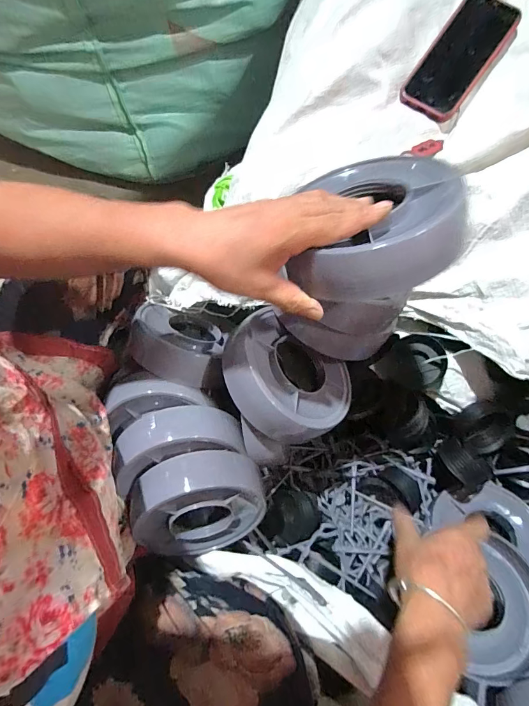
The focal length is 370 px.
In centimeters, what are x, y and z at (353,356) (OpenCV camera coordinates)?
(10.2, 0.4, 43.1)

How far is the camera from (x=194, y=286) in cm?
50.9

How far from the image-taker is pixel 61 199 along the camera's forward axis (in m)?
0.286

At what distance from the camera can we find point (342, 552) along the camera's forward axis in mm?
519

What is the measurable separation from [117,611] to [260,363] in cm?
26.4

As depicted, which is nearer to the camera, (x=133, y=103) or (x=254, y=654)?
(x=254, y=654)

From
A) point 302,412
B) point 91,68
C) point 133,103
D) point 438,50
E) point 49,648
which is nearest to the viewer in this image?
point 49,648

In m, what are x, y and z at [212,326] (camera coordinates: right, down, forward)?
(-0.074, -0.038, 0.525)

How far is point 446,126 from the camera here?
19.30 inches

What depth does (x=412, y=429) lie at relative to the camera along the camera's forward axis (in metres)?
0.525

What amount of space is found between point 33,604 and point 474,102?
0.676 metres

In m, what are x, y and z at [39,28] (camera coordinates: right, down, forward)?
(-0.390, -0.562, 0.631)

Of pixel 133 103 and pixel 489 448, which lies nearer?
pixel 489 448

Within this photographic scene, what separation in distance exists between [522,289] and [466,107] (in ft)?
0.830

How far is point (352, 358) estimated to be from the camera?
0.431 metres

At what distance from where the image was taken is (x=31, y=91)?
29.39 inches

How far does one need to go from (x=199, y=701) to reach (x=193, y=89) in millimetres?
966

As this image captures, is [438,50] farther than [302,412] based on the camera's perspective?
Yes

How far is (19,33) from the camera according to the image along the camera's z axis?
0.640 metres

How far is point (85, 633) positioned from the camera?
25.3 centimetres

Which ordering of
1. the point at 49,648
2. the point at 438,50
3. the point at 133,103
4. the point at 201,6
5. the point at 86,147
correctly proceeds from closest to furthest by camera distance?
the point at 49,648 < the point at 438,50 < the point at 201,6 < the point at 133,103 < the point at 86,147

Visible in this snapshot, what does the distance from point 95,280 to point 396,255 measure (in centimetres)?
33.6

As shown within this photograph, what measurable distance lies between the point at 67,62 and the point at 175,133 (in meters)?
0.236
